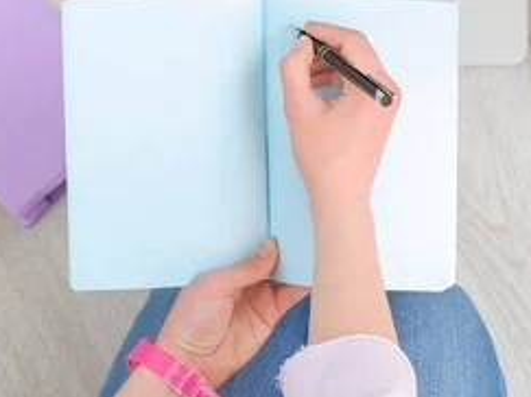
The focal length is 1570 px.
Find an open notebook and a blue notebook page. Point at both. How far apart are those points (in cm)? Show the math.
Open notebook: pixel (232, 147), depth ≈ 115.9 cm
Blue notebook page: pixel (407, 149), depth ≈ 116.5 cm
Gap in the image plane ≈ 12.9 cm
Depth gap = 116.5 − 115.9 = 0.6 cm
Straight-line distance = √(gap in the image plane² + depth gap²) = √(12.9² + 0.6²) = 12.9 cm
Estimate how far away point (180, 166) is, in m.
1.160
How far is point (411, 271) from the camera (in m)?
1.163
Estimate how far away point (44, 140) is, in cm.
129.4
